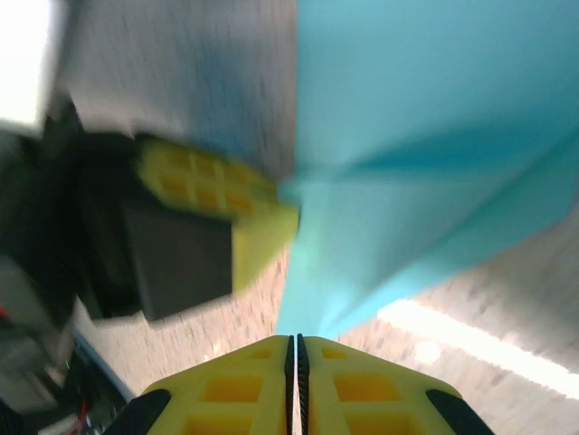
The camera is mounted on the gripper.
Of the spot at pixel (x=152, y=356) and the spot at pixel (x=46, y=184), the spot at pixel (x=152, y=356) is lower.
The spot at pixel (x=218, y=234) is 2 in above the table.
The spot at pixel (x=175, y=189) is 2 in above the table.
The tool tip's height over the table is 2 in.
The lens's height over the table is 5 in.
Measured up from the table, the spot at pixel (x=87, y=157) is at 3 in.
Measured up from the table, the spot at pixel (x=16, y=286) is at 4 in.
